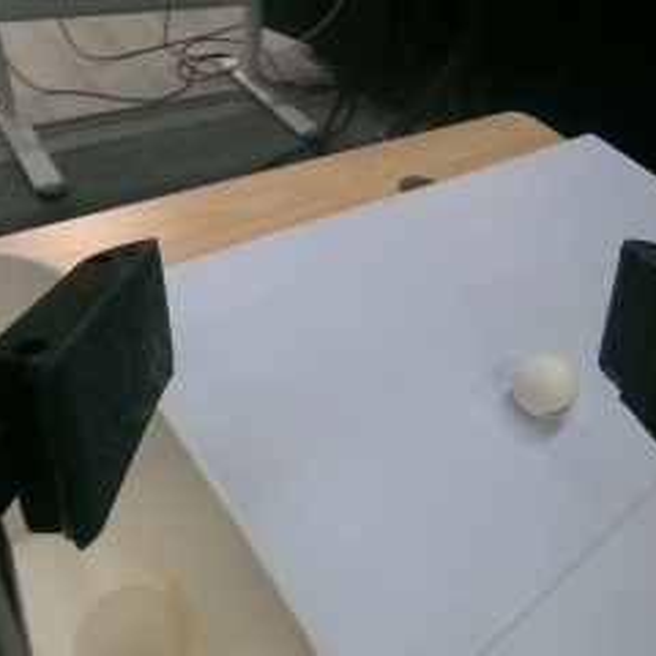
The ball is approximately 4.1 cm in width.
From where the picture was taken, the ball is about 35.3 cm away.
